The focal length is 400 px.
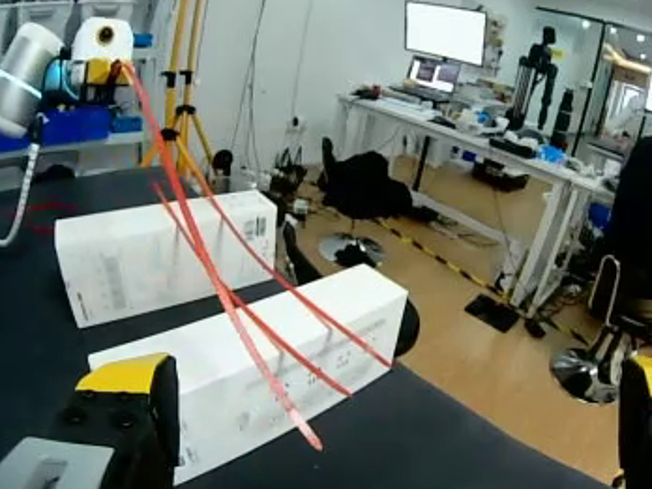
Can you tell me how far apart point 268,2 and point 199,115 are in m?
0.91

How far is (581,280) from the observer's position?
204.2 cm

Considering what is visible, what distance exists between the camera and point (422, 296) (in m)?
1.87

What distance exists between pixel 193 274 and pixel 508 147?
158.2 cm

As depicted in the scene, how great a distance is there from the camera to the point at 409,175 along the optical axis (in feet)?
11.14

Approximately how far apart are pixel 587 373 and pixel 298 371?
1.60 m

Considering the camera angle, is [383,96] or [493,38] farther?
[493,38]

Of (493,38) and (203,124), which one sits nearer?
(203,124)

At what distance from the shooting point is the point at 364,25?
2954mm

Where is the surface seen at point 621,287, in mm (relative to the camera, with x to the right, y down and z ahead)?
(984, 182, 1067)

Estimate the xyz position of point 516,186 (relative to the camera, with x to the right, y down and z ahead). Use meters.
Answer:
(1.873, -0.552, 3.561)

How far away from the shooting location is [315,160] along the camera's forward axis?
3.34m

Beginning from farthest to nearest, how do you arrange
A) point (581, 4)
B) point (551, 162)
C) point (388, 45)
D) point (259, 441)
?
point (581, 4), point (388, 45), point (551, 162), point (259, 441)

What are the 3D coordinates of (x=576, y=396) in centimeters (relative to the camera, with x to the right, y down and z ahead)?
(95.7, 65.3, 127.4)

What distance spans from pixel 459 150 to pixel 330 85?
5.942 feet

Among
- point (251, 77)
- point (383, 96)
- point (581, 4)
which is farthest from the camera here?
point (581, 4)

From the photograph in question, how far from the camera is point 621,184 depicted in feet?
3.77

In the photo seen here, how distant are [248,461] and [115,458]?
28.8 cm

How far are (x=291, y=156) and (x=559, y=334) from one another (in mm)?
2357

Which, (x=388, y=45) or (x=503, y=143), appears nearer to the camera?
(x=503, y=143)

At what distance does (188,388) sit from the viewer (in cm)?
23.8

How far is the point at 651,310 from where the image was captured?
1.00m

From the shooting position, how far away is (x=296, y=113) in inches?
117.65
